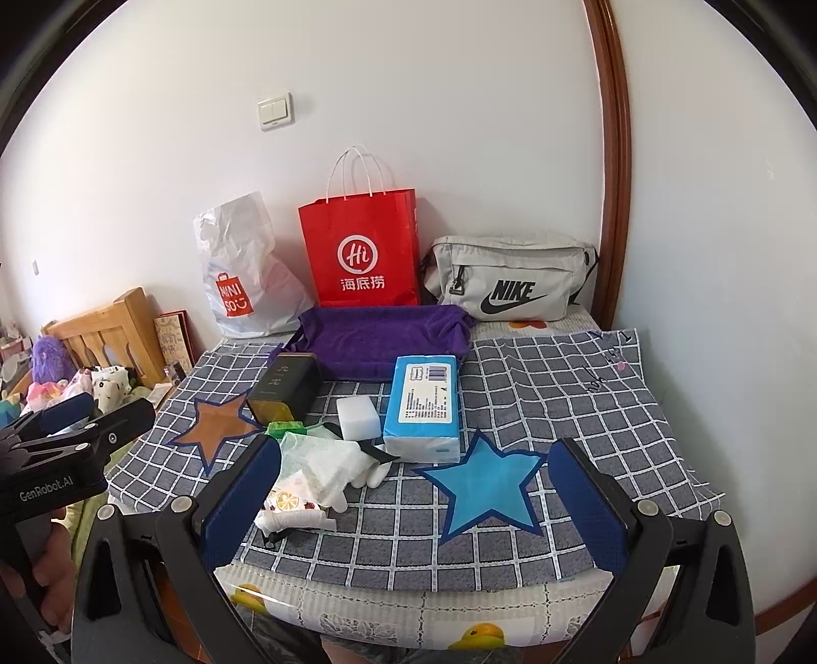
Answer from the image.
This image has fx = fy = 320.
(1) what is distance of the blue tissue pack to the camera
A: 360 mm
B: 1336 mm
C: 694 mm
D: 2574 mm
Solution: A: 360 mm
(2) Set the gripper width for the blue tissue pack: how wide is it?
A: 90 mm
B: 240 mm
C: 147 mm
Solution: A: 90 mm
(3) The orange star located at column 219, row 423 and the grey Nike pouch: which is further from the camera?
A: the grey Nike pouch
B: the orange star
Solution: A: the grey Nike pouch
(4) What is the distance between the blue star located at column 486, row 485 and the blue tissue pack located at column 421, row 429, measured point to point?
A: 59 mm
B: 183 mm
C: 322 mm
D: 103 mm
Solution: D: 103 mm
